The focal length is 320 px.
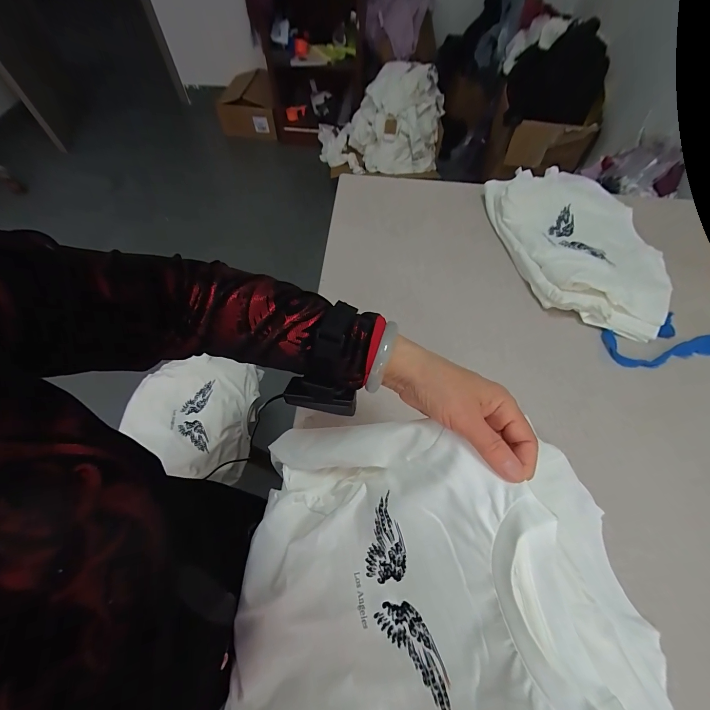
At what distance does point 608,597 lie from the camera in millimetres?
383

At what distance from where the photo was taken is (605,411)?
19.98 inches

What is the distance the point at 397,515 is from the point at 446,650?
0.366 feet

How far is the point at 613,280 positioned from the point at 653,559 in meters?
0.44

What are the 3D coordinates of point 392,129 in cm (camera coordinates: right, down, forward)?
(21.0, -125.4, 177.4)

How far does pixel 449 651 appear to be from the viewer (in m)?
0.27

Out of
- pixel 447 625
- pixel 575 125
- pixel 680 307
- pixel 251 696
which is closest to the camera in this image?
pixel 447 625

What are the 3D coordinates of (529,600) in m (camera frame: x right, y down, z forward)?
(0.124, 0.175, 0.227)

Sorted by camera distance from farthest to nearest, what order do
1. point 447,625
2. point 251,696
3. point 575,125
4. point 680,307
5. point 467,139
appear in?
point 467,139
point 575,125
point 680,307
point 251,696
point 447,625

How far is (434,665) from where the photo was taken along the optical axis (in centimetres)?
27.9

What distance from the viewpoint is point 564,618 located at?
0.711 feet

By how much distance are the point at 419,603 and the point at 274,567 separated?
174mm

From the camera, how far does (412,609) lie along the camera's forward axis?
0.30 metres

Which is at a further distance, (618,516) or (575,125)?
(575,125)

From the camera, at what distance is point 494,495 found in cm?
24.2

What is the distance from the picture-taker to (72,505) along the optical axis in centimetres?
17.2

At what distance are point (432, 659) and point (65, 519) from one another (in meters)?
0.31

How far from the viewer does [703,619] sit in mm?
383

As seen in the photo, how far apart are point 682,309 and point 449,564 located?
0.96 meters

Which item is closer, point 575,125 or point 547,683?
point 547,683

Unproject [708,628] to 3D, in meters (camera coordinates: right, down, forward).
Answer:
(0.420, 0.325, 0.380)

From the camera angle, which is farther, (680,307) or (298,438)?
(680,307)

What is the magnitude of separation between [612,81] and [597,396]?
2147mm
